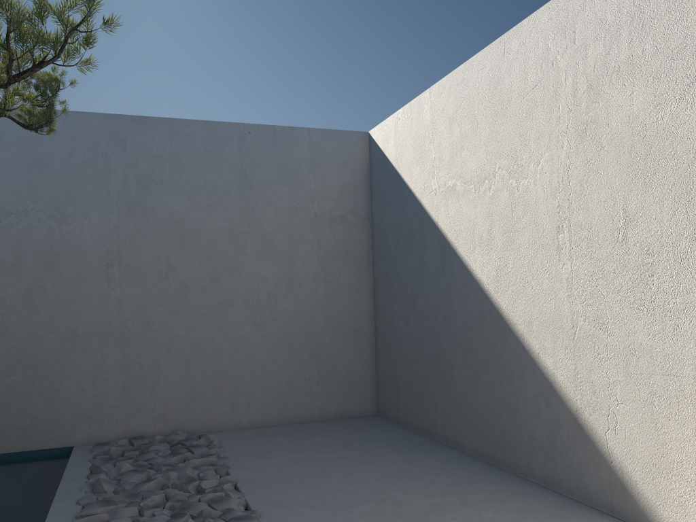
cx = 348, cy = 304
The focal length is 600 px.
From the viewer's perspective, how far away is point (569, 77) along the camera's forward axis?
3.22 metres

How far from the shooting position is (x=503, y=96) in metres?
3.77

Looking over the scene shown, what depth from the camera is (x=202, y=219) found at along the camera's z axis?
17.4 feet

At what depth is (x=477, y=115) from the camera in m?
4.05

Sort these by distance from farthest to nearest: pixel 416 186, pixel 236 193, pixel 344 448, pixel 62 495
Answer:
pixel 236 193
pixel 416 186
pixel 344 448
pixel 62 495

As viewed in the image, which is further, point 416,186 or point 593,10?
point 416,186

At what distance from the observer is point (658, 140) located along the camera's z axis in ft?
8.84

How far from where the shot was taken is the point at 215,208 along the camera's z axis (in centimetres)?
534

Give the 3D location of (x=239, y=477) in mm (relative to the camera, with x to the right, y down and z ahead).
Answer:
(-704, 1122, 3902)

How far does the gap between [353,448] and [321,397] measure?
1156 millimetres

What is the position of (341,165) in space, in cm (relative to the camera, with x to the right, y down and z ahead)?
(-6, -133, 575)

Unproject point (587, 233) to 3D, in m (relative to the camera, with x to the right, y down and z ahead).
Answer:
(1.25, -0.37, 3.13)

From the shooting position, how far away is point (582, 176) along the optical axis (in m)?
3.15

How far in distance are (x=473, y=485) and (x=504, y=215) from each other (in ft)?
5.50

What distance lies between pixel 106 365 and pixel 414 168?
304 cm

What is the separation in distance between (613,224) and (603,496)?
1383mm

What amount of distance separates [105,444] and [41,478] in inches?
24.7

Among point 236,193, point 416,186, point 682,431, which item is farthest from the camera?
point 236,193

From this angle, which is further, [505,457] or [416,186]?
[416,186]

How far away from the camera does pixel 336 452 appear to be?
14.6 ft

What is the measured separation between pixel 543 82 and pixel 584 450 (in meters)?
2.06

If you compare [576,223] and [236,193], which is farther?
[236,193]

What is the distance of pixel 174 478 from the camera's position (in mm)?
3901
